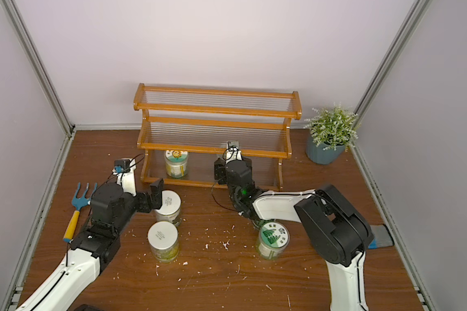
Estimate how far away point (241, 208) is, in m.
0.775
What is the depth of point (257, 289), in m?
0.833
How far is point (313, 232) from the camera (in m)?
0.551
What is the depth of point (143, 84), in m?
0.950
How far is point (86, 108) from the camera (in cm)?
120.3
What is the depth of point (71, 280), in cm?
51.4
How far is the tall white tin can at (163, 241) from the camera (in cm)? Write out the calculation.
True size ≈ 12.0 cm
Edge pixels: (163, 220), (163, 262)
Size in the image = 262 − 220 = 42 px
Focal length ≈ 300 px
Depth = focal length × true size / size in the image = 300 × 12.0 / 42 = 85.7 cm
